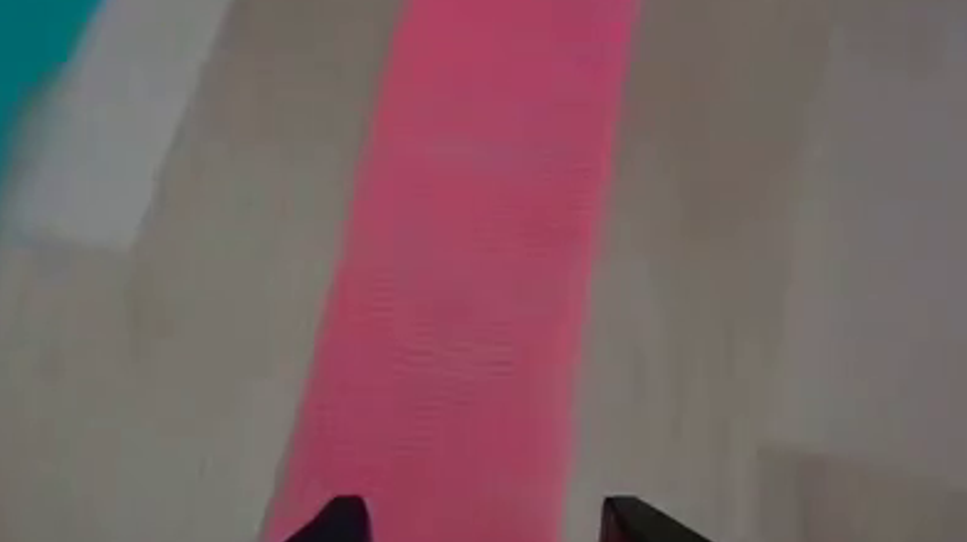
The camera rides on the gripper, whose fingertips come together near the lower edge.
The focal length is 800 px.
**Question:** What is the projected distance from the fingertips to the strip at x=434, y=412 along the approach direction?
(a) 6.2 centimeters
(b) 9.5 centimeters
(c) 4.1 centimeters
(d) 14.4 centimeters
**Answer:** c

